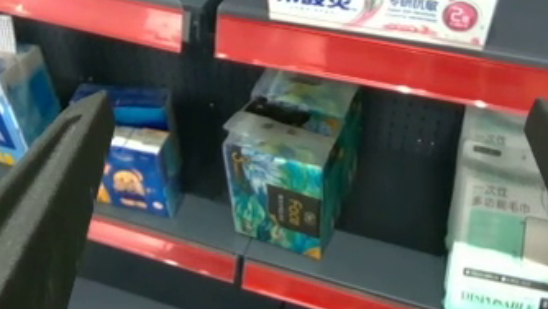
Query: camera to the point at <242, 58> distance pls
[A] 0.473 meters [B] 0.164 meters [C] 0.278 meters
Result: [A] 0.473 meters
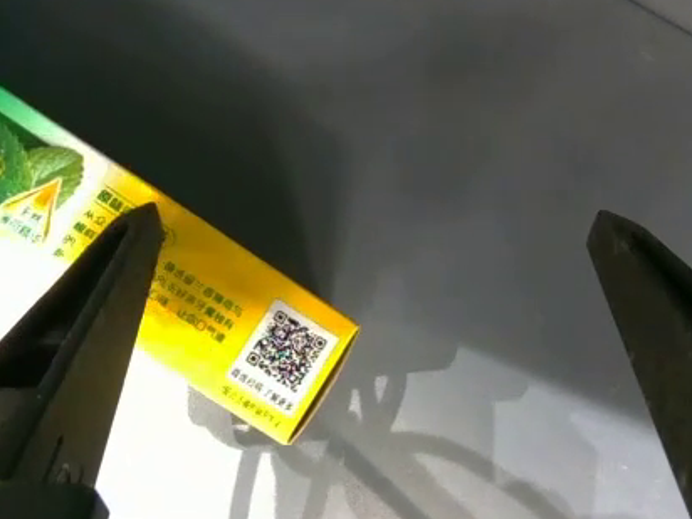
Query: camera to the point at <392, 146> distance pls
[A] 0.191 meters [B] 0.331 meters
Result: [A] 0.191 meters
